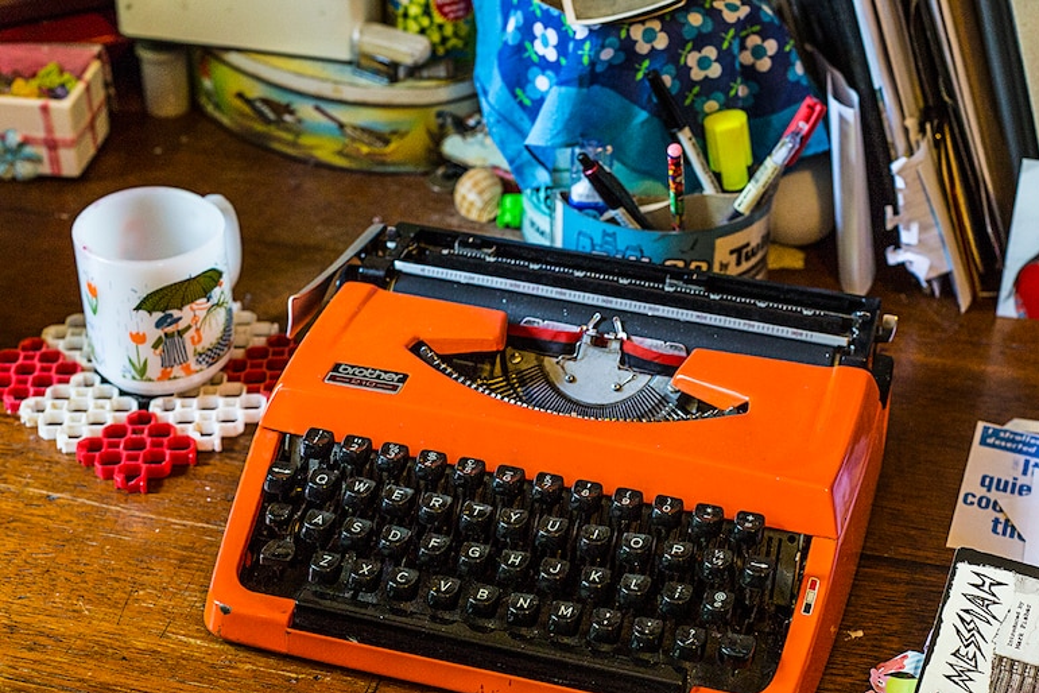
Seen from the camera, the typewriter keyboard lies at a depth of 1003 mm.
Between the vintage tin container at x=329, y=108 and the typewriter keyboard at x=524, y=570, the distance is 463 mm.
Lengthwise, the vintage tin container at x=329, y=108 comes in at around 181 mm.
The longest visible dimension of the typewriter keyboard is 258 mm.
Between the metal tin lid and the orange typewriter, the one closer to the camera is the orange typewriter.
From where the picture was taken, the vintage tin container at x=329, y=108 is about 1355 mm away.
